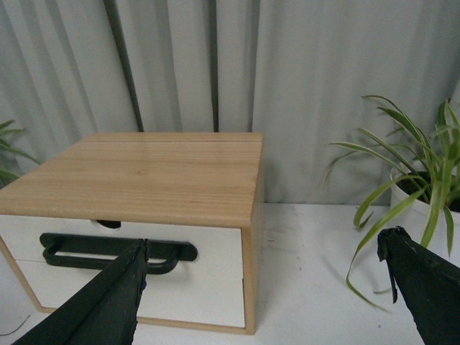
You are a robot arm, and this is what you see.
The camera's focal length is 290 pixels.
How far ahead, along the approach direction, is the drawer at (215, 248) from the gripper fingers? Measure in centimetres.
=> Approx. 16.9 centimetres.
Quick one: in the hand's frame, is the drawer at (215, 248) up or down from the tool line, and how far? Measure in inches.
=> Go 6.6 inches down.
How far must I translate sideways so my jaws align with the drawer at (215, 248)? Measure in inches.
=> Roughly 1.0 inches left for the drawer at (215, 248).
